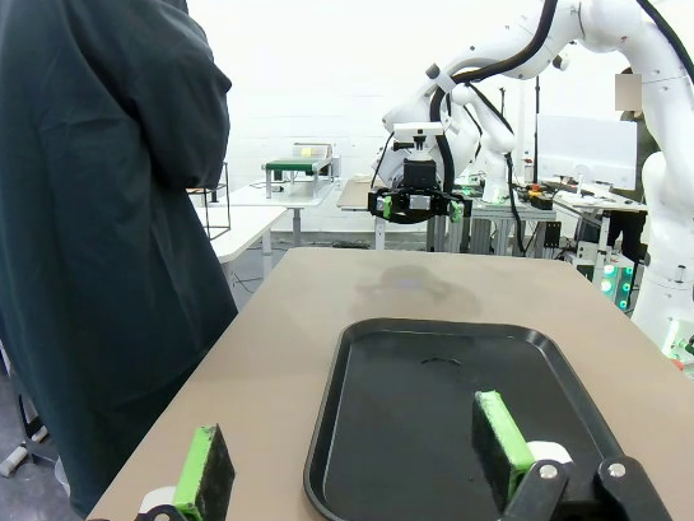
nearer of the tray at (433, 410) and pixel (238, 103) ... The tray at (433, 410).
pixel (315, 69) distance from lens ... 3.6 m.
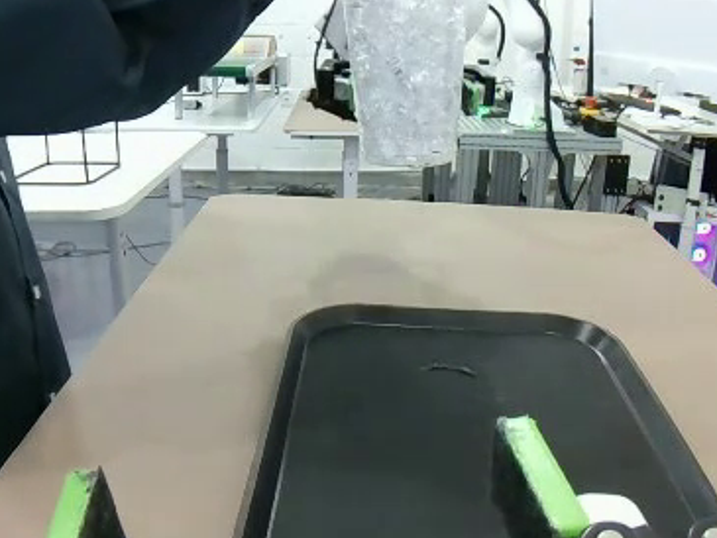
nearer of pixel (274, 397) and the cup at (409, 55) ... Pixel (274, 397).
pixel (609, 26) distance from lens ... 2.4 m.
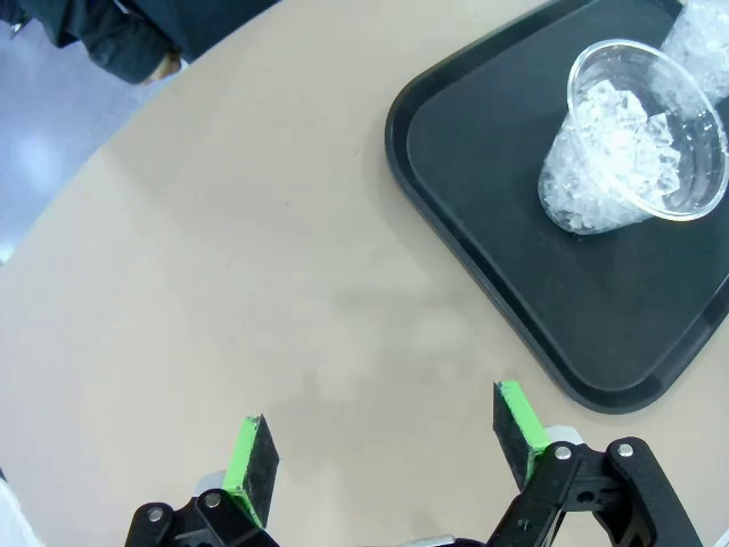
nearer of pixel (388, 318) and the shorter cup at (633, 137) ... The shorter cup at (633, 137).
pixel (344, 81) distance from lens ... 0.3 m.
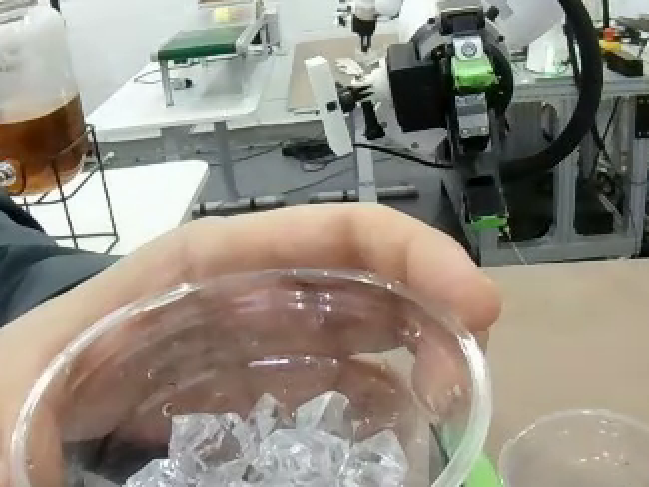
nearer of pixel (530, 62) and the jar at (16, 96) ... The jar at (16, 96).
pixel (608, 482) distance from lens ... 0.3 m.
